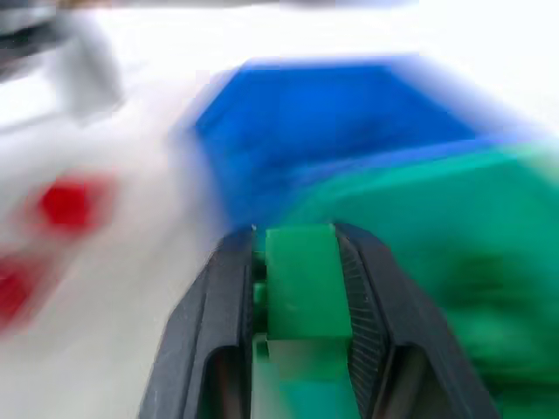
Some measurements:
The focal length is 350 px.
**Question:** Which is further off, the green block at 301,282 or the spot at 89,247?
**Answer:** The spot at 89,247

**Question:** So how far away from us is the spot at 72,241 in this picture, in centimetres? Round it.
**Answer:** Around 22 cm

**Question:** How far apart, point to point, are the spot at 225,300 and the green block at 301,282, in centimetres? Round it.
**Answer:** Around 2 cm

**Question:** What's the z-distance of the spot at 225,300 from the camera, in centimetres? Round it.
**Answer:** Around 6 cm

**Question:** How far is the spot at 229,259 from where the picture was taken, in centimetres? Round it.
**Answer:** Around 7 cm

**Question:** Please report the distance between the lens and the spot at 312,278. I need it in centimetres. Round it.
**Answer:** Around 8 cm

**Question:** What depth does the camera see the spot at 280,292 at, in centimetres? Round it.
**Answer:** Around 8 cm

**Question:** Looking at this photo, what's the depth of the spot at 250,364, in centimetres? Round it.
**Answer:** Around 6 cm

